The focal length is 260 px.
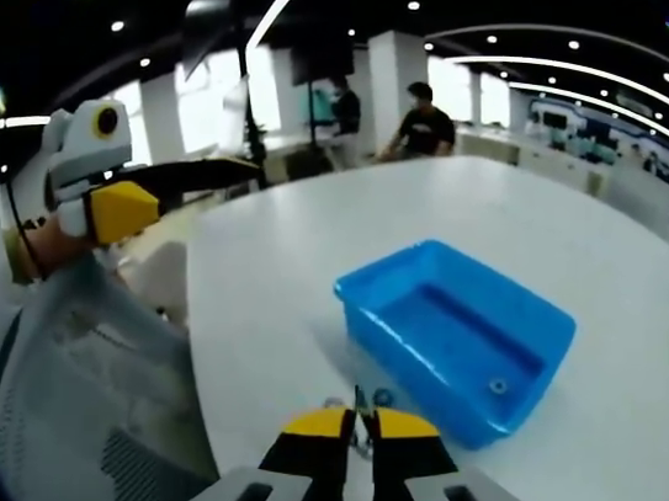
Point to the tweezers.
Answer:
(357, 398)

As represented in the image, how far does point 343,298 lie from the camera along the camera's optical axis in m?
0.20

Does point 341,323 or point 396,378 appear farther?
point 341,323

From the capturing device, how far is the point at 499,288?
19.0 cm

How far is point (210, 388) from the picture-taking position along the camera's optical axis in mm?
184

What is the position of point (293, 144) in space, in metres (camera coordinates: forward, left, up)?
(2.012, 0.344, 0.874)

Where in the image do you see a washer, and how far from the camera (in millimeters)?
(383, 398), 165 millimeters

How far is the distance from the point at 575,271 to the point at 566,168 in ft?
7.57

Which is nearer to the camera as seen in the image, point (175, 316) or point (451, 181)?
point (451, 181)

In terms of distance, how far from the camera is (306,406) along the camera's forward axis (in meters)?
0.17

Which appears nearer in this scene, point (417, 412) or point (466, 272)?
point (417, 412)

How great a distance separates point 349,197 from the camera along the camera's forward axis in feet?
1.85

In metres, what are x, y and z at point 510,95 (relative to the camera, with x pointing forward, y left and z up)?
(4.356, -3.992, 3.896)

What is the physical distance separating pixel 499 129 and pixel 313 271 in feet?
17.91

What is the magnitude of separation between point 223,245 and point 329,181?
1.239 ft

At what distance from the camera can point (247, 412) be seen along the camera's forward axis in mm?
164

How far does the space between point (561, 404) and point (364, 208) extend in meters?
0.44

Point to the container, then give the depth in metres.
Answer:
(460, 336), 0.201 metres

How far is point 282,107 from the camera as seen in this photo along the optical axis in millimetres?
3682

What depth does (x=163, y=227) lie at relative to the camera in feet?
10.24
